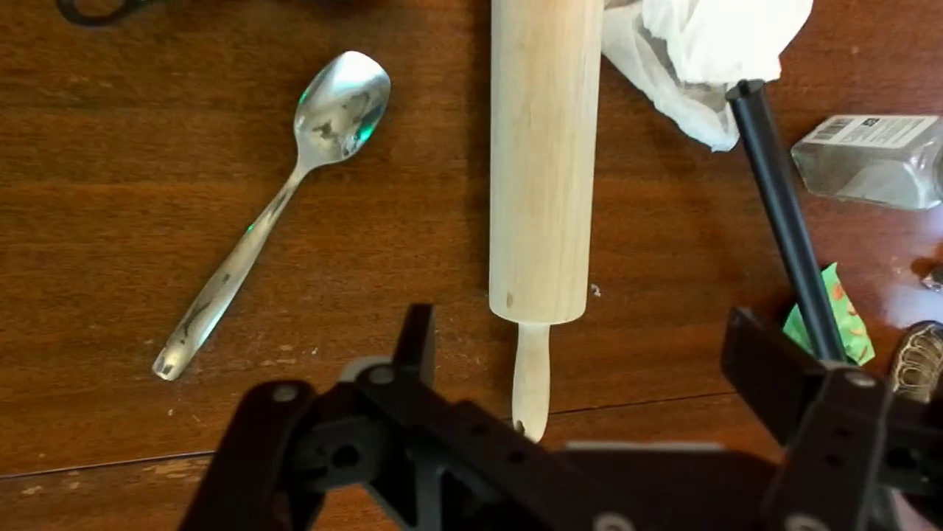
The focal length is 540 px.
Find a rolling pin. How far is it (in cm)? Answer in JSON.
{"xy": [542, 206], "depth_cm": 27.8}
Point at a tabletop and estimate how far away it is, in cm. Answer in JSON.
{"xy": [133, 243], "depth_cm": 28.5}
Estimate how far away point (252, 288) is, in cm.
30.6
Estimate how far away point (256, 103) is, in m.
0.283
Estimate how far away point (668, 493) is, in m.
0.085
